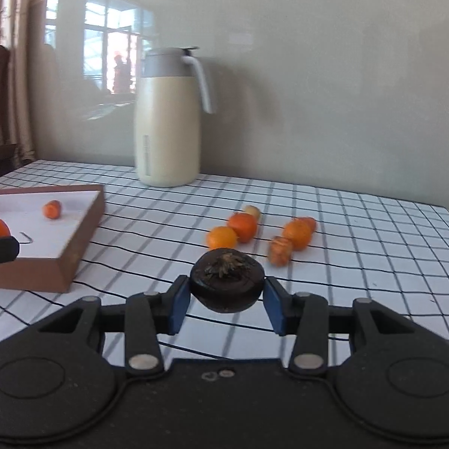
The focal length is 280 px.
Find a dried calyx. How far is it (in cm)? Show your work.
Location: (226, 265)
Endpoints: (208, 265), (250, 266)
Apparent size = √((250 - 208)² + (266 - 265)²) = 42 px
Actual size ≈ 2.1 cm
Distance from the camera = focal length · actual size / apparent size = 280 · 2.1 / 42 = 14.0 cm
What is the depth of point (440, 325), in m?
0.221
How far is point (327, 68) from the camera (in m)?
0.492
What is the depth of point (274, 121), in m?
0.568
